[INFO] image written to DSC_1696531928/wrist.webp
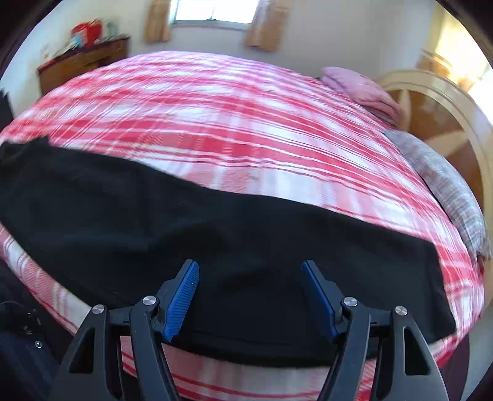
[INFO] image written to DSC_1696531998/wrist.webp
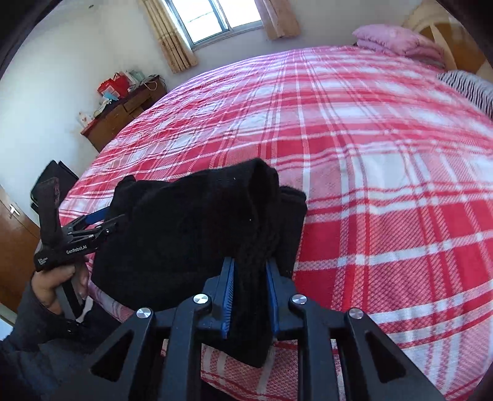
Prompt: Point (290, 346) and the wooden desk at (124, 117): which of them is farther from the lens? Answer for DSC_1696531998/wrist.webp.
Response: The wooden desk at (124, 117).

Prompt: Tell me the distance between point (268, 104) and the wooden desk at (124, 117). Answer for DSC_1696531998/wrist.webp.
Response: 202.8 cm.

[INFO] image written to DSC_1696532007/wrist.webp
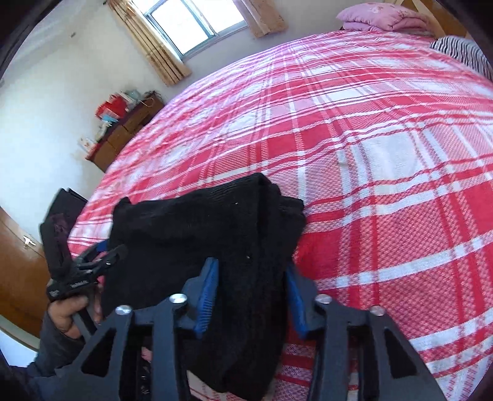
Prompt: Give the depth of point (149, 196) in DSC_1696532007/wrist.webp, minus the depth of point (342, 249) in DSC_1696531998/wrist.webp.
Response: 18.1 cm.

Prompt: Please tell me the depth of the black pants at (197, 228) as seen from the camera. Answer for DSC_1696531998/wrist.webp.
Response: 14.8 cm.

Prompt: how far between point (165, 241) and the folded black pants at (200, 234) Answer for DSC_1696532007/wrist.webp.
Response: 4.3 cm.

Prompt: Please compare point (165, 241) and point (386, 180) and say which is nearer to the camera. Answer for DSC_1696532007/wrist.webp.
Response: Point (386, 180).

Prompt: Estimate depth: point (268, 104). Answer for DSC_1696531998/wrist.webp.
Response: 33.0 cm.

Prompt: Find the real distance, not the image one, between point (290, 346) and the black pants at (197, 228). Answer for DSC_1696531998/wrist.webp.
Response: 11.1 cm.

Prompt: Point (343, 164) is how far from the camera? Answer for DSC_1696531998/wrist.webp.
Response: 16.1 cm.

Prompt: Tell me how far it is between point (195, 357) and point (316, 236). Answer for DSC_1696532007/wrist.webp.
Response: 11.1 cm.

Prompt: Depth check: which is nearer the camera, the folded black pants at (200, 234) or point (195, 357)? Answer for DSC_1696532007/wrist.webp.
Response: Point (195, 357).

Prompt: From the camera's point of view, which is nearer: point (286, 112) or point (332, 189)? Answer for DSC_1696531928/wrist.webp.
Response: Point (332, 189).

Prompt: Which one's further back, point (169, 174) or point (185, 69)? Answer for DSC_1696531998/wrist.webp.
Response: Point (185, 69).

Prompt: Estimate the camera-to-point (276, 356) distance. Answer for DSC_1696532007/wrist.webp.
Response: 8.8 cm.

